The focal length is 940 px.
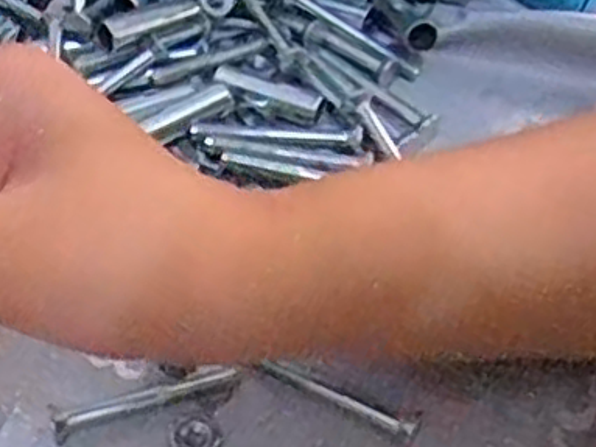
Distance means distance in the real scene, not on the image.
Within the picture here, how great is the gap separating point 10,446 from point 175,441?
0.047 meters

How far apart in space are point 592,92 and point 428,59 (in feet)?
0.190

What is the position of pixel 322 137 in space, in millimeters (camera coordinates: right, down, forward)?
(8, -29, 319)

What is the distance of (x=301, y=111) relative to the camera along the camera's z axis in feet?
1.078

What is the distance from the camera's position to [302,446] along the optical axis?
0.266m

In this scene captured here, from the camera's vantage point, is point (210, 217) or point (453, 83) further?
point (453, 83)

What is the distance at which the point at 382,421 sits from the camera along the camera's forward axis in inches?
10.51

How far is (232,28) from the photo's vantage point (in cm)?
35.7

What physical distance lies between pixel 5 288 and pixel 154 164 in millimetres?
43

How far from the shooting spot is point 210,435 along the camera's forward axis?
265 millimetres

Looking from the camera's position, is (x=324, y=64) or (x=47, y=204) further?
(x=324, y=64)

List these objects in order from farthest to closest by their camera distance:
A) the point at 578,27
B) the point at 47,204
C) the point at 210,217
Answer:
the point at 578,27, the point at 210,217, the point at 47,204

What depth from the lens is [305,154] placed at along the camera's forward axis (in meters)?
0.314

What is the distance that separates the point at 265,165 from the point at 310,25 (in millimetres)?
68

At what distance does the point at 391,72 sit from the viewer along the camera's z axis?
34.7 cm

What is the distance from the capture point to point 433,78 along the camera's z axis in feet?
1.145

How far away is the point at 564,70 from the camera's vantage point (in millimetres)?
349

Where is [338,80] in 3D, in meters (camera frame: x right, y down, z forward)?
(0.014, -0.052, 0.342)

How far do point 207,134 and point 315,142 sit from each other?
3.6cm

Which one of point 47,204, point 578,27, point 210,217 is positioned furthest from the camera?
point 578,27

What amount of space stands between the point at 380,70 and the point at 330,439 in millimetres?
141

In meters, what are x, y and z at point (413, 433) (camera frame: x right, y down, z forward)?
(0.031, 0.057, 0.265)
